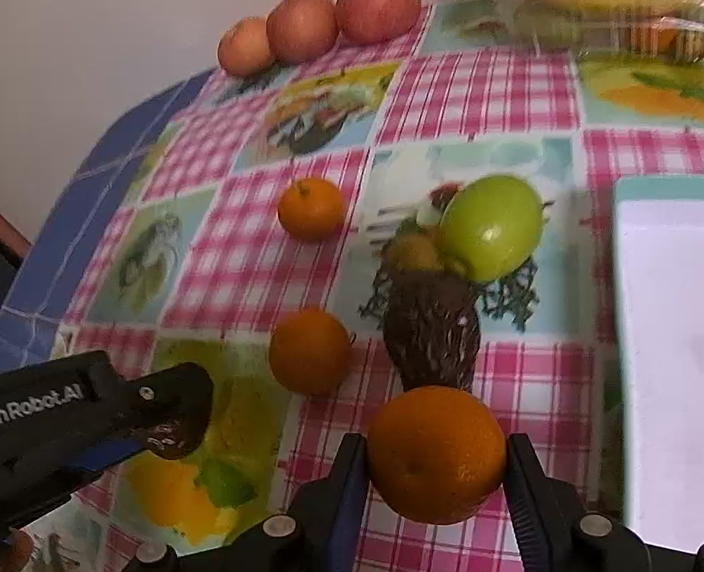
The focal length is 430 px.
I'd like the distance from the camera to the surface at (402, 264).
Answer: 17.7 centimetres
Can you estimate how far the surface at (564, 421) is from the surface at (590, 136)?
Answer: 14.9 centimetres
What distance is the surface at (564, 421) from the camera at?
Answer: 13.4 centimetres
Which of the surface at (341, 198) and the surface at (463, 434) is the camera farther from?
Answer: the surface at (341, 198)
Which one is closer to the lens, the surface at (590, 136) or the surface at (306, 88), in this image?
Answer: the surface at (590, 136)
